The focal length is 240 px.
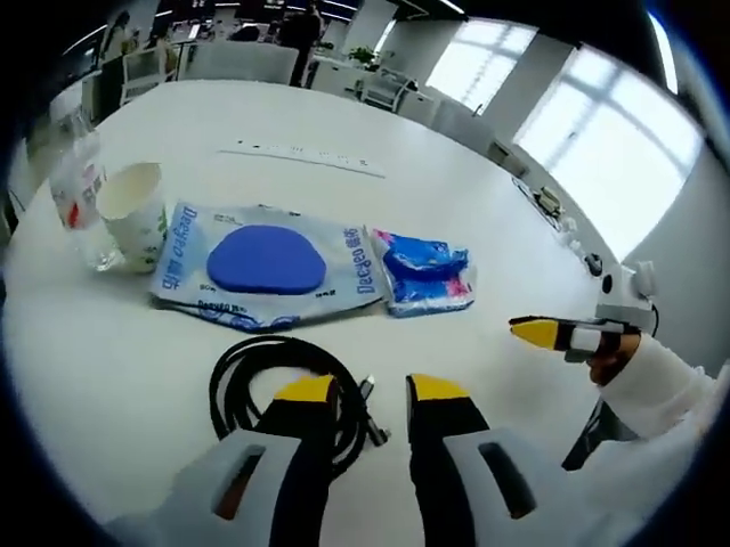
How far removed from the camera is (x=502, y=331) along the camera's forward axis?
0.975ft

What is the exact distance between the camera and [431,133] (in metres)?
0.856

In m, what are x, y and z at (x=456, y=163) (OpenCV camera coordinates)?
(0.281, -0.360, 0.711)

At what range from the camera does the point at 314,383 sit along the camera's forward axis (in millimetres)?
96

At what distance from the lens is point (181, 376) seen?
0.122 m

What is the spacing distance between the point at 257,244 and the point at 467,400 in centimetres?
20.6

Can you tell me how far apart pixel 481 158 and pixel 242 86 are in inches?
43.18

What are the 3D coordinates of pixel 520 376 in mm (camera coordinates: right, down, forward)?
(201, 142, 259)

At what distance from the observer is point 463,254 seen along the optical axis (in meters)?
0.291

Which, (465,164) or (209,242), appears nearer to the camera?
(209,242)

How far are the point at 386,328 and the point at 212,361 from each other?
0.157 metres

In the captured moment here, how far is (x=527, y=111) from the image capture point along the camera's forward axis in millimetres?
1793

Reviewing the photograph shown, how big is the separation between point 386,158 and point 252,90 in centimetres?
50.3

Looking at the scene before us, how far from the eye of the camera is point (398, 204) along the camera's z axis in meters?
0.373

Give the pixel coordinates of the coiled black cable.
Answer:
(236,394)

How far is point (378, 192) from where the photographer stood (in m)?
0.371

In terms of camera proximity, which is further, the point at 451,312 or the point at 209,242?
the point at 451,312

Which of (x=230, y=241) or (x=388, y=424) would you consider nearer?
(x=388, y=424)
